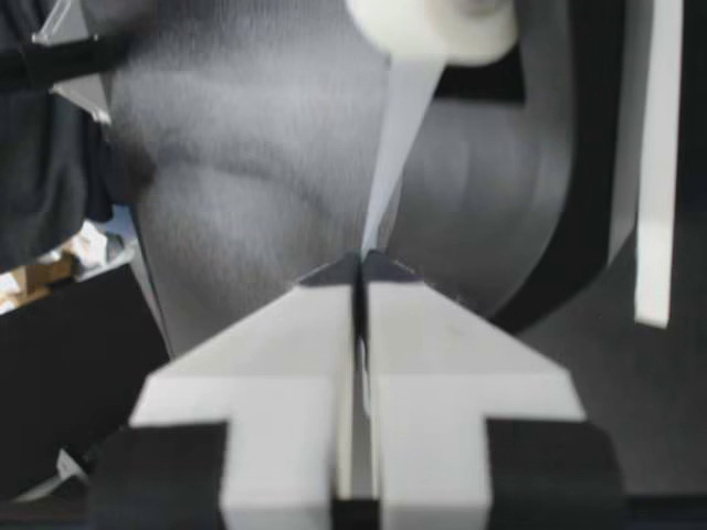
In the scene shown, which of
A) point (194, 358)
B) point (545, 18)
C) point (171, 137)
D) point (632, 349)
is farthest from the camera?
point (171, 137)

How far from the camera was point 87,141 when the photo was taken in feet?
2.179

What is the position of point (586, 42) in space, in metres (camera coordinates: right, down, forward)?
(0.047, -0.047, 0.141)

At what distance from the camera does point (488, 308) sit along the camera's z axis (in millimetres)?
159

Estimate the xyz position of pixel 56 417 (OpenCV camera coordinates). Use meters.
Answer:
(-0.694, 0.338, 1.663)

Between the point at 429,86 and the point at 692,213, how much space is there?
7.6 cm

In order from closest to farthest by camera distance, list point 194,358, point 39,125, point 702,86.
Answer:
point 194,358 → point 702,86 → point 39,125

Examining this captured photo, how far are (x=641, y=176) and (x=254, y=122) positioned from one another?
0.539 feet

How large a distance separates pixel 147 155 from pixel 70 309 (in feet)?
5.009

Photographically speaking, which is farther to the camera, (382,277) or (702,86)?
(702,86)

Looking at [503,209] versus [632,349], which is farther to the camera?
[632,349]

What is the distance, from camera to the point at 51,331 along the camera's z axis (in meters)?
1.729

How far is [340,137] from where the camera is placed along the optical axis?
0.257 m

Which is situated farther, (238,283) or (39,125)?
(39,125)

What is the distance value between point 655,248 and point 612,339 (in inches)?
1.31

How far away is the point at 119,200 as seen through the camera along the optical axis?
2.309 feet

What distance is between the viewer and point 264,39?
0.267m

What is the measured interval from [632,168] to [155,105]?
0.248m

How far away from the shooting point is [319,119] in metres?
0.261

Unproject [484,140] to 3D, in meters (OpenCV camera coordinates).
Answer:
(0.031, -0.031, 0.161)

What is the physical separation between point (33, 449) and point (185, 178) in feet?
4.880

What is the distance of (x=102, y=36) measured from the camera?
1.181 ft

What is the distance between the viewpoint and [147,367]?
1.807 metres
